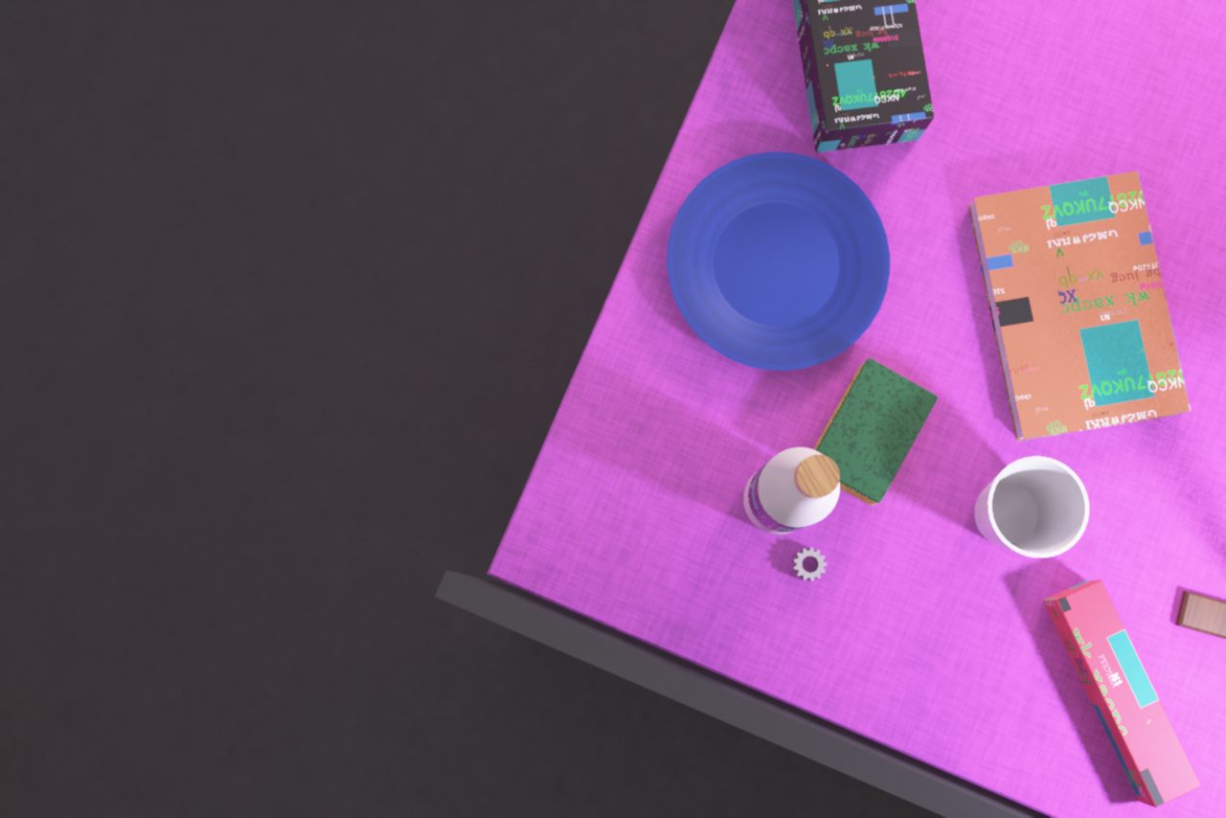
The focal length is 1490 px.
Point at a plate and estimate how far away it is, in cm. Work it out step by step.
Location: (778, 261)
Opposite edges: (667, 261), (889, 261)
Size in pixels = 889 − 667 = 222 px
Real size ≈ 19.1 cm
Depth = focal length × real size / size in pixels = 1490 × 19.1 / 222 = 128.2 cm
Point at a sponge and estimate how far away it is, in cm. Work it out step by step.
Location: (874, 429)
Opposite edges: (835, 412), (907, 452)
Size in pixels = √((907 − 835)² + (452 − 412)²) = 82 px
Real size ≈ 6.9 cm
Depth = focal length × real size / size in pixels = 1490 × 6.9 / 82 = 125.4 cm
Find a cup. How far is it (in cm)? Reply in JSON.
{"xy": [1033, 508], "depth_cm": 127.2}
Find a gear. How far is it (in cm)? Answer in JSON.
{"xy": [818, 564], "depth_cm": 125.5}
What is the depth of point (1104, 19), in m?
1.334
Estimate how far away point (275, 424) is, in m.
2.207
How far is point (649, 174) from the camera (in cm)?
226.3
